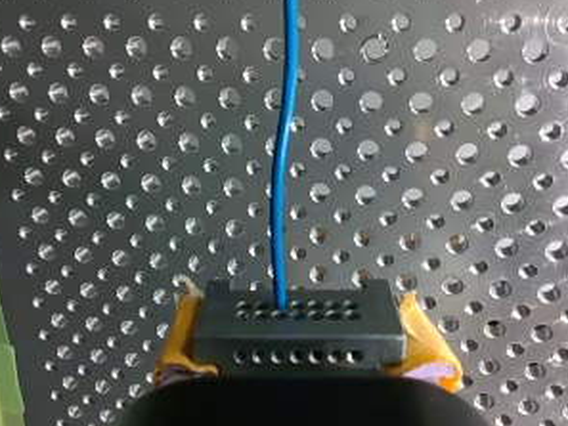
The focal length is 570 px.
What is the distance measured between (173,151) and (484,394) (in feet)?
0.61

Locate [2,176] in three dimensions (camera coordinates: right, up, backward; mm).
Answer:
(-137, 18, -284)

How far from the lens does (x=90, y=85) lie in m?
0.26

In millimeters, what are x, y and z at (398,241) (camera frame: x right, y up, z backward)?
(51, -13, -254)

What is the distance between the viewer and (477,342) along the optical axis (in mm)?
264

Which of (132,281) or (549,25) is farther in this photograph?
(132,281)

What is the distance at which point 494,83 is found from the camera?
0.23 metres

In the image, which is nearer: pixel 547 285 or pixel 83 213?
pixel 547 285

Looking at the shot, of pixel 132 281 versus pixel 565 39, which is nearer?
pixel 565 39

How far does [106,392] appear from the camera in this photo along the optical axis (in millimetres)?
319

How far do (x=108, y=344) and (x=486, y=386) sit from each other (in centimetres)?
19.4

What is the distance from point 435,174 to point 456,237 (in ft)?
0.10

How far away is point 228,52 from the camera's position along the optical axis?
241 millimetres

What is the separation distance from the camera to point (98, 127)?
0.867 feet

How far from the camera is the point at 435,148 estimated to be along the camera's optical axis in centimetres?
23.7

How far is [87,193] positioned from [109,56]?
2.62 inches

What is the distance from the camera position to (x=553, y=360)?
25.9 centimetres
